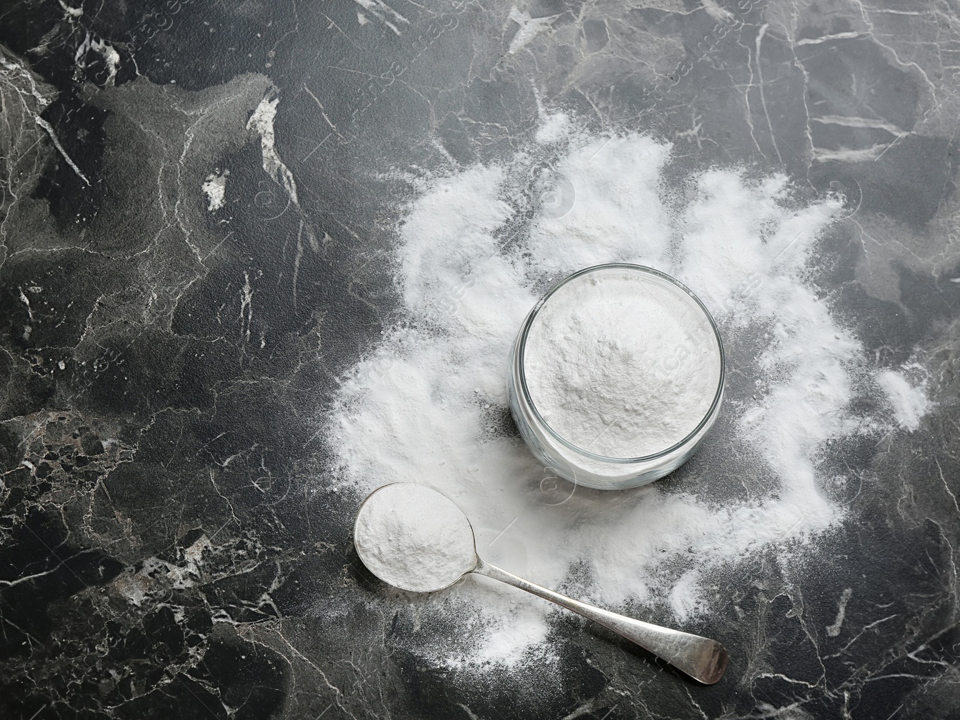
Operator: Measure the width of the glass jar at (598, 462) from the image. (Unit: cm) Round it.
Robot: 8 cm
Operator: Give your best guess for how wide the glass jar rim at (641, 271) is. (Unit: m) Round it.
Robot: 0.08 m
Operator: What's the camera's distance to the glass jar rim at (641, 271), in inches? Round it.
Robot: 16 in
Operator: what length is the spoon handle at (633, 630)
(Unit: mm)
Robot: 101 mm
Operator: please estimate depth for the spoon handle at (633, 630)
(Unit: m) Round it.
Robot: 0.40 m
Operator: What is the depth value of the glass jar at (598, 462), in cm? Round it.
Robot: 39 cm
